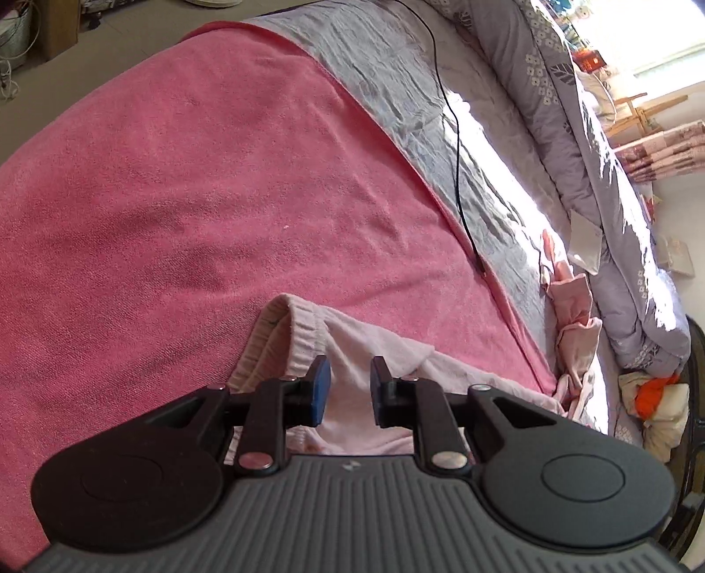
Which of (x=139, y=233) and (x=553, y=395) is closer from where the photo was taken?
(x=139, y=233)

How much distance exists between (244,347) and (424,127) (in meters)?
0.373

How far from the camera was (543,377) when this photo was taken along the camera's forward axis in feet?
1.645

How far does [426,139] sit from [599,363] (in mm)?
920

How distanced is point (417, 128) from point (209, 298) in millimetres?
346

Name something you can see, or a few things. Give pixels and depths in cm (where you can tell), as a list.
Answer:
- black cable (457, 177)
- grey floral quilt (573, 132): 64.6 cm
- pink blanket (176, 198): 18.3 cm
- white card (584, 238): 73.6 cm
- pale pink garment (352, 339)

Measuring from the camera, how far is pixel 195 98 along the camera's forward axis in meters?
0.202

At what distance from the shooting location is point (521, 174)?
60.6cm

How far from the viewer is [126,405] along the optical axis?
143mm

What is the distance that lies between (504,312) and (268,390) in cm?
40.7

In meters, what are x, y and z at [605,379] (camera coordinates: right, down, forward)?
(0.866, 0.321, 0.873)

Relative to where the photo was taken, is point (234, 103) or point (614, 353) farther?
point (614, 353)

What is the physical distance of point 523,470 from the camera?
5.2 cm

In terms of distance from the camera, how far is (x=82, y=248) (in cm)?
13.9

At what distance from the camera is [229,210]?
20.9 centimetres

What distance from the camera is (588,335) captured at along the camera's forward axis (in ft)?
1.802

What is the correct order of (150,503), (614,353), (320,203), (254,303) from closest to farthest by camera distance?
(150,503) → (254,303) → (320,203) → (614,353)

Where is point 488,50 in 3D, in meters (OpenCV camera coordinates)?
(0.333, -0.594, 0.624)
